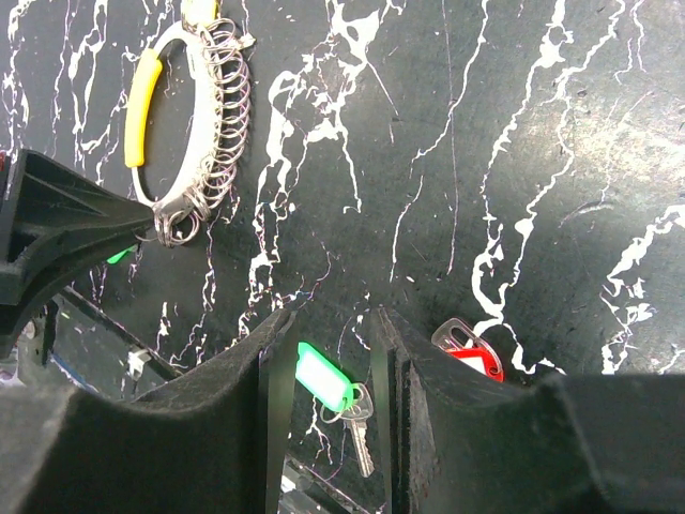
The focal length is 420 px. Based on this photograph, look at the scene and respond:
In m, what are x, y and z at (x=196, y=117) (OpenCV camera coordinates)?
(-0.091, -0.089, 0.259)

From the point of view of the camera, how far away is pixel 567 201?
168 mm

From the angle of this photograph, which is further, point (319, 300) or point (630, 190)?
point (319, 300)

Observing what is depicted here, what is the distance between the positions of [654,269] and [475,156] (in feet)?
0.27

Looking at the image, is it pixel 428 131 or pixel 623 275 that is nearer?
pixel 623 275

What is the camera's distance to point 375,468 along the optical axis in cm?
22.7

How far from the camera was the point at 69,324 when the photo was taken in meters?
0.39

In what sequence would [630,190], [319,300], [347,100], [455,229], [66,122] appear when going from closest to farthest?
[630,190], [455,229], [347,100], [319,300], [66,122]

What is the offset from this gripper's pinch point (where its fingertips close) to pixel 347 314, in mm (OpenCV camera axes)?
(10, 12, 77)

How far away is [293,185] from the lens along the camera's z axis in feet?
0.77

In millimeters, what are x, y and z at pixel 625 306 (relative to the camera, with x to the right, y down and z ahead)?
(109, 18, 161)

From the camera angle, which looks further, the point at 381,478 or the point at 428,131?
the point at 381,478

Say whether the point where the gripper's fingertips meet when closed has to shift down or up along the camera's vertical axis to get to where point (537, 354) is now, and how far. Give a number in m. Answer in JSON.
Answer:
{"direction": "down", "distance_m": 0.024}

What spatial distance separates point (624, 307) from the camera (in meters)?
0.16

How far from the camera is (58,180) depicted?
24.4 cm

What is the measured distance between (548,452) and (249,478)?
0.06m

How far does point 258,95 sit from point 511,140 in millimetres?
143

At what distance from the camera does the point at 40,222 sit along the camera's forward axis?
0.22 meters

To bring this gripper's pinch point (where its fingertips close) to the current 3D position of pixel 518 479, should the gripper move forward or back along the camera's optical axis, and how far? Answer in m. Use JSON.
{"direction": "back", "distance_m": 0.099}

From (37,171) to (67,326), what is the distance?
0.20 metres

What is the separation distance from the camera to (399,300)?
0.21m

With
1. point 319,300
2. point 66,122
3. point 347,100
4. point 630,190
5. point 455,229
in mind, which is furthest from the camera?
point 66,122

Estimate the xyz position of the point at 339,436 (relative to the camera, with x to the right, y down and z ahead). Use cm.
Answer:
(-0.2, 9.9, 23.7)

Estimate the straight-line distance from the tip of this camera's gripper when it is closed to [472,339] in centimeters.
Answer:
8.1

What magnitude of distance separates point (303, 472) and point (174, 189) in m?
0.20

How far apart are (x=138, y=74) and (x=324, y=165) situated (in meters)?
0.16

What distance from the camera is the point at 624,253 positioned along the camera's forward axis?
16.0 centimetres
